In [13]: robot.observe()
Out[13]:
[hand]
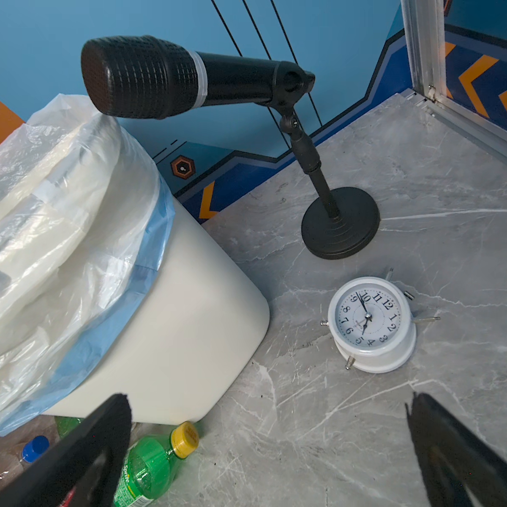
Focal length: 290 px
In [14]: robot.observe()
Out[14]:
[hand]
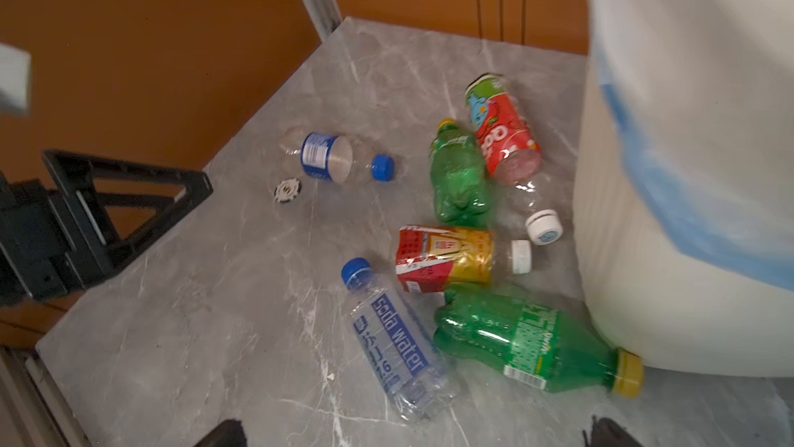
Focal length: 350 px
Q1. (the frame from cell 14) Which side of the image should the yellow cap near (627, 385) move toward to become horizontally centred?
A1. Left

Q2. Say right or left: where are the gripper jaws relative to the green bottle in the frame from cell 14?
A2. Left

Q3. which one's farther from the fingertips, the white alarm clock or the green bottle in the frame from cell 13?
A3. The green bottle

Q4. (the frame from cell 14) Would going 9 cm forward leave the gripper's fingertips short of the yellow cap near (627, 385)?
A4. Yes

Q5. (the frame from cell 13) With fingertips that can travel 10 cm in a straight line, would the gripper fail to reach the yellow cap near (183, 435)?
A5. Yes

